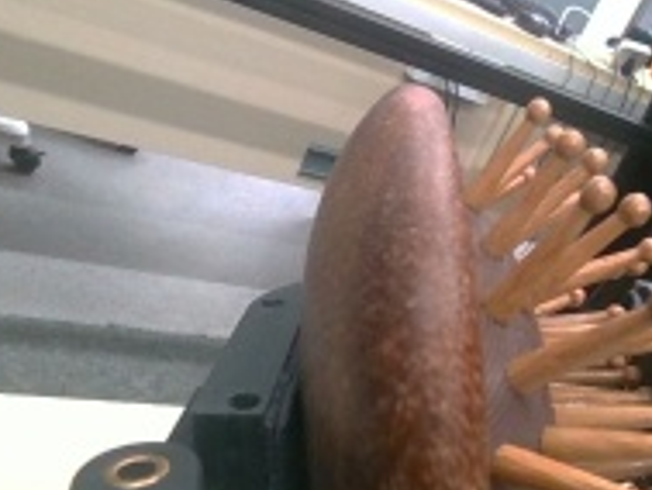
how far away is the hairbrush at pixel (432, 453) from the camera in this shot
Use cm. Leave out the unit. 6.5
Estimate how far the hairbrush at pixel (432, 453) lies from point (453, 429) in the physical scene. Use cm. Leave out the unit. 0.3
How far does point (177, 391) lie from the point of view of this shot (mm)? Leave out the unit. 1322
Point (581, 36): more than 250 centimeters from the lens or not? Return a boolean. false
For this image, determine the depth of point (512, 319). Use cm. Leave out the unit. 9.5
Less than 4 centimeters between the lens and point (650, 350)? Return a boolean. false
